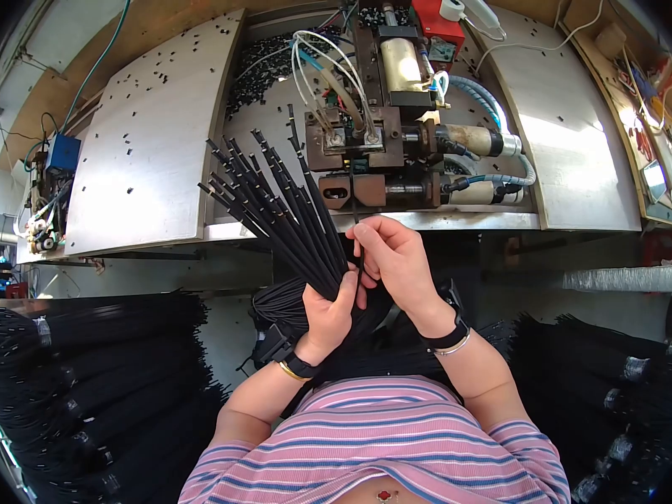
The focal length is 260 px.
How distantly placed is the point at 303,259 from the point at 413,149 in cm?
19.1

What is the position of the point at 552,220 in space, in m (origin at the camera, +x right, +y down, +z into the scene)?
(0.322, -0.048, 0.280)

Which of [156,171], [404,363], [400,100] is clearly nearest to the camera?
[400,100]

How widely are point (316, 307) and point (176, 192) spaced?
0.929 feet

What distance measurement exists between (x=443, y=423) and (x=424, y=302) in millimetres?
136

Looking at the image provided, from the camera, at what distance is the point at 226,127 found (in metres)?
0.465

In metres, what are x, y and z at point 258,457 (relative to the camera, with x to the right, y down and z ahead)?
(-0.078, 0.208, 0.191)

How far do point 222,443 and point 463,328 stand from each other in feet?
1.100

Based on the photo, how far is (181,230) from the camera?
1.109 ft

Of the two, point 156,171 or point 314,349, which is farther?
point 156,171

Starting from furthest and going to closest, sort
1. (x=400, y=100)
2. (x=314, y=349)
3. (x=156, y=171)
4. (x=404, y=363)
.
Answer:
(x=404, y=363)
(x=156, y=171)
(x=314, y=349)
(x=400, y=100)

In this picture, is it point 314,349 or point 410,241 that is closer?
point 410,241

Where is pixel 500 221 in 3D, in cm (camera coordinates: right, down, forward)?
(23.2, -4.4, 30.8)

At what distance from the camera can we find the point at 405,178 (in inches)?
12.62

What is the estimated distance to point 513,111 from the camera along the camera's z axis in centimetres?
31.1

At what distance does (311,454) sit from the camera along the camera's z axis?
0.193m

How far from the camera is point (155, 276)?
3.963 feet

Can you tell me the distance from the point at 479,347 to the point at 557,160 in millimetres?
329

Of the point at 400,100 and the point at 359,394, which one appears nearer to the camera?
the point at 400,100

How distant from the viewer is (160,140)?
1.200 ft

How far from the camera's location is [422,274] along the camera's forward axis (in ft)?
0.867

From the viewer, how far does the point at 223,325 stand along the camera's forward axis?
41.40 inches

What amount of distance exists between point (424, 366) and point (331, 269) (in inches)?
11.81
